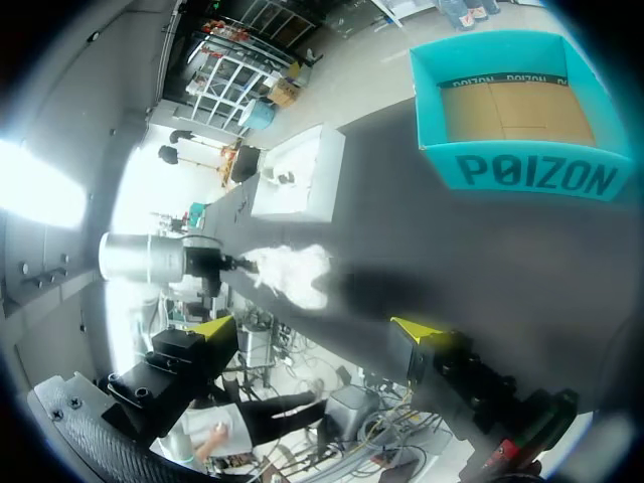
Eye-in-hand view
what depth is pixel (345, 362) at 4.5 ft
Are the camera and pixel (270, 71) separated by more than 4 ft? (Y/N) Y
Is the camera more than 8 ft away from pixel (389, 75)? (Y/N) N
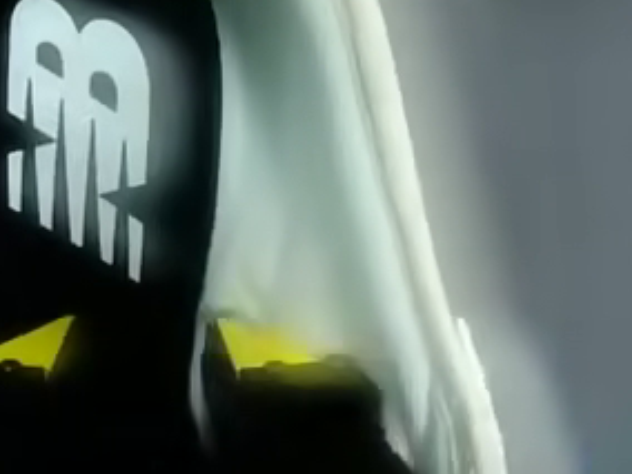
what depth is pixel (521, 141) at 0.5 ft
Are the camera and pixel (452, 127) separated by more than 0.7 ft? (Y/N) N
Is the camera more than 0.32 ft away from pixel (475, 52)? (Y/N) Y
